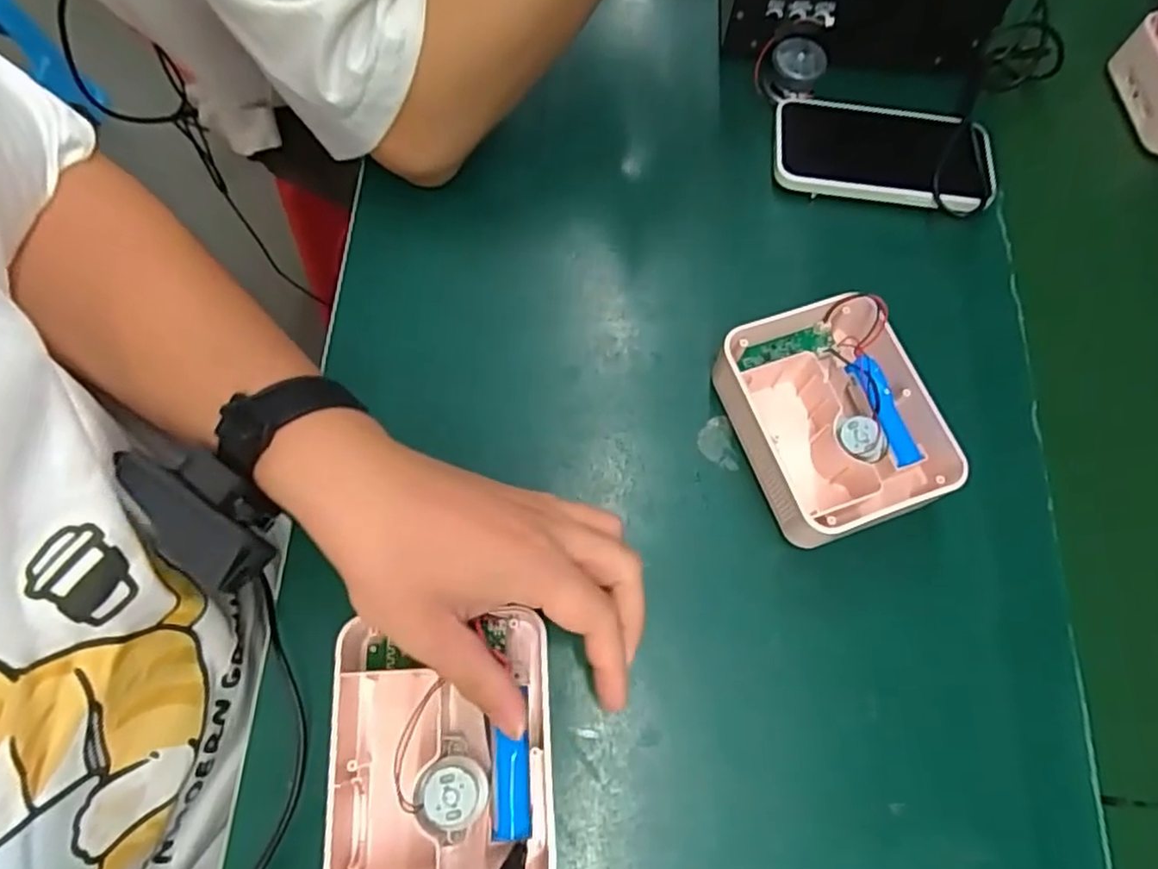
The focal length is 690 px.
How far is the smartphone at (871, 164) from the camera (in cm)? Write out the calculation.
Edge pixels: (774, 142), (995, 173)
Physical size parallel to the image plane ≈ 15.4 cm
Size in pixels = sqrt((995 - 774)^2 + (173 - 142)^2) = 223 px
Depth = focal length * physical size / size in pixels = 690 * 15.4 / 223 = 47.7 cm
